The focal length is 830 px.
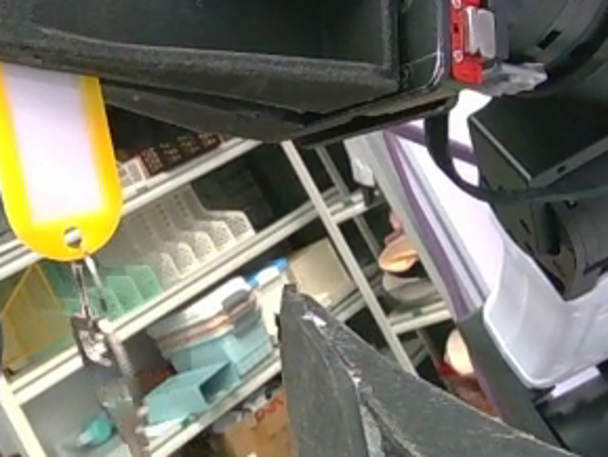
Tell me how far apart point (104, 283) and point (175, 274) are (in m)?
0.271

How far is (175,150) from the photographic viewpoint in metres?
2.561

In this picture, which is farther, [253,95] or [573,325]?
[573,325]

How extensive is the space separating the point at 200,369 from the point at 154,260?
379 mm

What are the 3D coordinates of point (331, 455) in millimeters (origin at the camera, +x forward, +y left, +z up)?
(108, -3, -29)

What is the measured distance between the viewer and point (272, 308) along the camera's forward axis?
101.12 inches

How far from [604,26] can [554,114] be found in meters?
0.063

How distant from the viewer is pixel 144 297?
2.334 metres

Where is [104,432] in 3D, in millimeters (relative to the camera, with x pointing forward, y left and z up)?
(2383, 587, -600)

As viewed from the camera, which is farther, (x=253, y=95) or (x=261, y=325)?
(x=261, y=325)

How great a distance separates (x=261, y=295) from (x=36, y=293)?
28.99 inches

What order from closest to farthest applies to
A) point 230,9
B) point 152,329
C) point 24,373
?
point 230,9 < point 24,373 < point 152,329

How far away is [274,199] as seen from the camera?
9.749 ft

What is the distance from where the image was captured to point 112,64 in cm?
13.7

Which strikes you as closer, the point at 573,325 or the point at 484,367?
the point at 573,325

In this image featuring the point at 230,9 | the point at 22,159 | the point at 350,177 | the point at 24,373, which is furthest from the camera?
the point at 350,177

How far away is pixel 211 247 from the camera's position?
262.2cm

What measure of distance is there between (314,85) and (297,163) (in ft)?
8.445

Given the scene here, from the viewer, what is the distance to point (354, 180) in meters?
2.760

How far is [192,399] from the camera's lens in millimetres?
2262

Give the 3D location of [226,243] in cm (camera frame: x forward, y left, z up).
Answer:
(265.9, 25.5, -4.7)

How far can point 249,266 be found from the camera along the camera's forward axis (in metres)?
2.680

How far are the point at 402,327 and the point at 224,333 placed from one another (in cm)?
60.2
